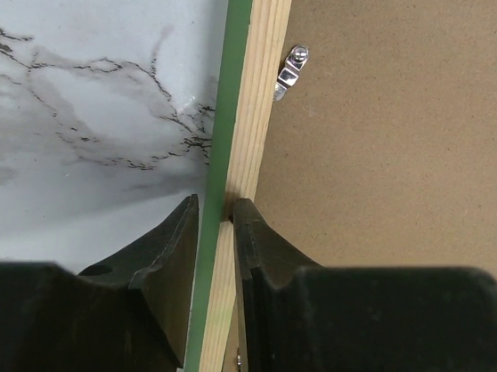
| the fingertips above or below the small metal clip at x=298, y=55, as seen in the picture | Below |
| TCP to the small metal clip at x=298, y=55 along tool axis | 2.2 in |
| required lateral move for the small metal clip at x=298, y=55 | Right |
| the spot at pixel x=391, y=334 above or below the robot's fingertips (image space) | Below |
